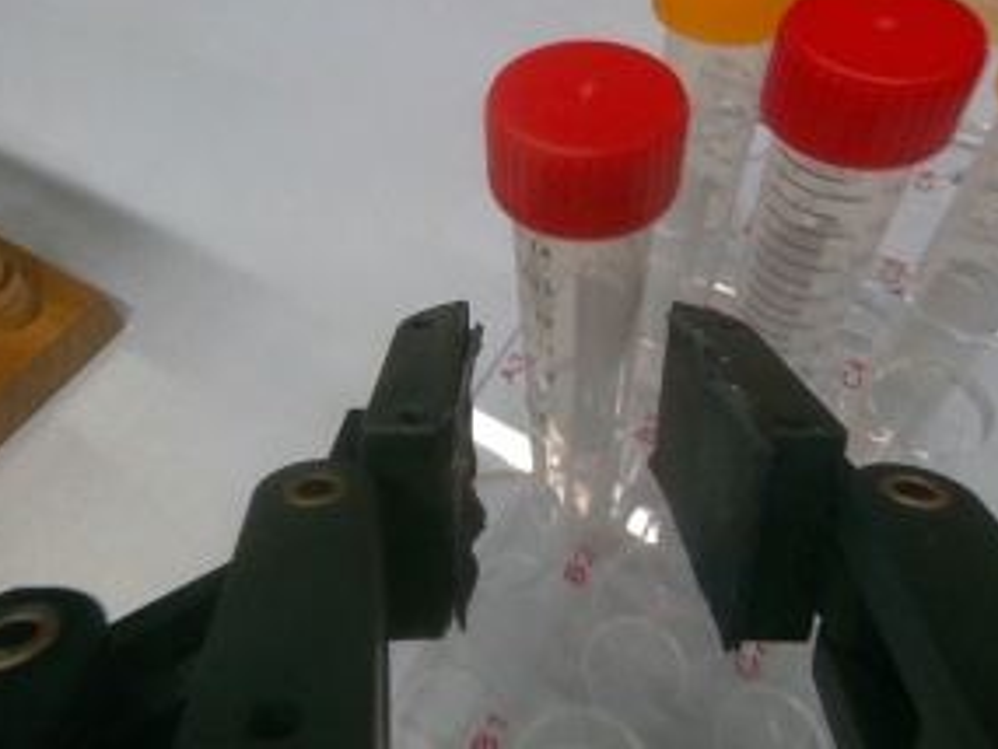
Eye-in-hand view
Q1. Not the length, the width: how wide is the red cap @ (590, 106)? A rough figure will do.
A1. 0.02 meters

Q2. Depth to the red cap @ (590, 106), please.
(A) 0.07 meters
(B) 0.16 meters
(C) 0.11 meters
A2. (A)

